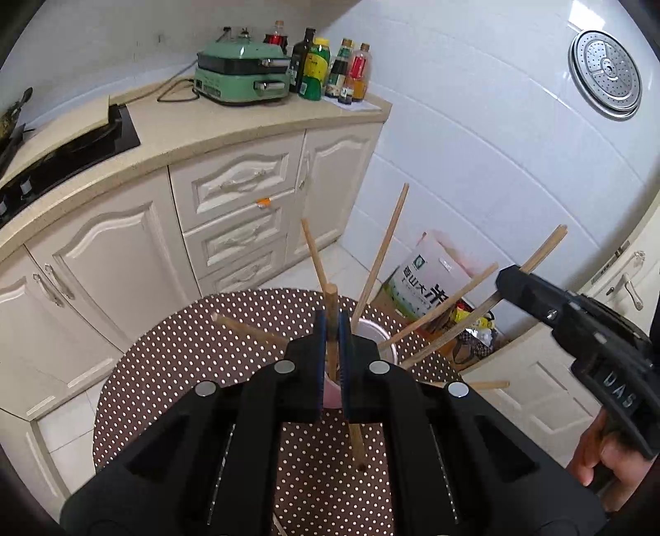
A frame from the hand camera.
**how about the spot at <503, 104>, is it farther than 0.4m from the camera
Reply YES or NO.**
YES

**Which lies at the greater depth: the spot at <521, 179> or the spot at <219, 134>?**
The spot at <521, 179> is the more distant one.

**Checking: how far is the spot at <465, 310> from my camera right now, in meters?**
The depth is 0.959m.

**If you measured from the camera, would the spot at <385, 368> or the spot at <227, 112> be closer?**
the spot at <385, 368>

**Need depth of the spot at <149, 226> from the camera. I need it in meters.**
It's roughly 0.488m from the lens.

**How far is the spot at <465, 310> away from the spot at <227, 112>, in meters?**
Straight line: 1.123m.

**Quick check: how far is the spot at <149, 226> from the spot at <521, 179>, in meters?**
Somewhere around 1.080m.

